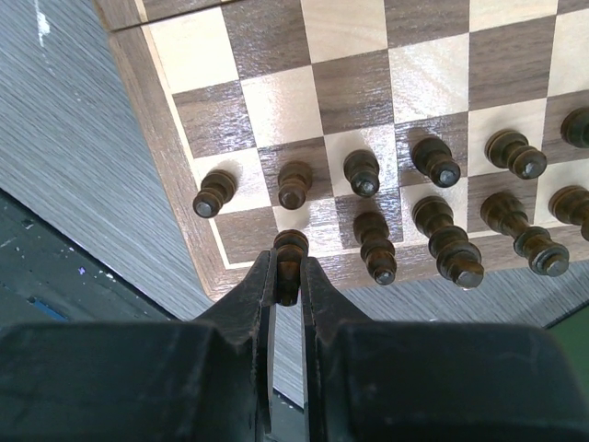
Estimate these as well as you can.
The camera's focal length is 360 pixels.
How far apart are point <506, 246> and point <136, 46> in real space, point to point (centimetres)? About 19.1 cm apart.
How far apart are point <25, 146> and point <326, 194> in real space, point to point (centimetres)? About 17.0 cm apart.
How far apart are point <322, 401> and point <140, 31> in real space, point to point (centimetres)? About 15.0 cm apart.
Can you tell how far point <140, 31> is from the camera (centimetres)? Looks like 14.3 cm.
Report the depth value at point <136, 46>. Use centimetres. 14.6 cm, roughly.
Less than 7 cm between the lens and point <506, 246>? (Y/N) N
